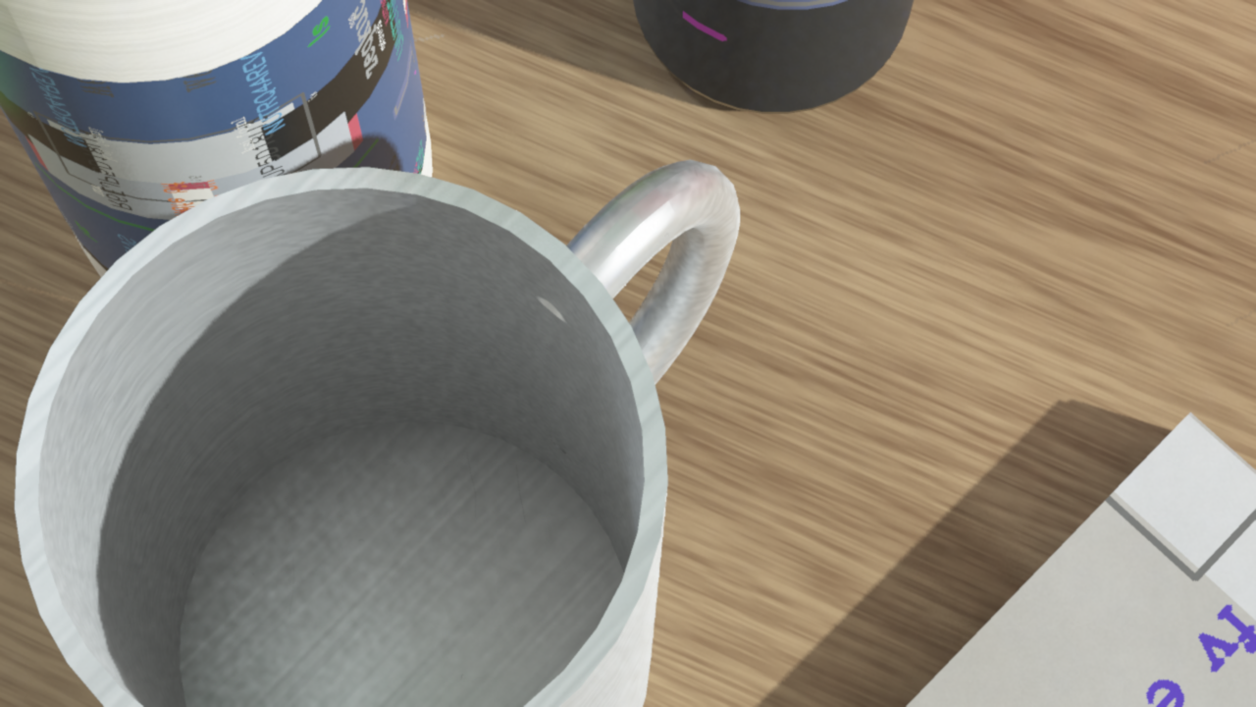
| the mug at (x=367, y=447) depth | 16.4 inches. |
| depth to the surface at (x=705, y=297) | 15.1 inches. |
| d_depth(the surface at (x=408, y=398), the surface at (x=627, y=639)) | 3.7 inches. |
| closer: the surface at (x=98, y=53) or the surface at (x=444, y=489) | The surface at (x=98, y=53). |
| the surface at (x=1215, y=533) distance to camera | 15.9 inches. |
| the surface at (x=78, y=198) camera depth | 14.8 inches. |
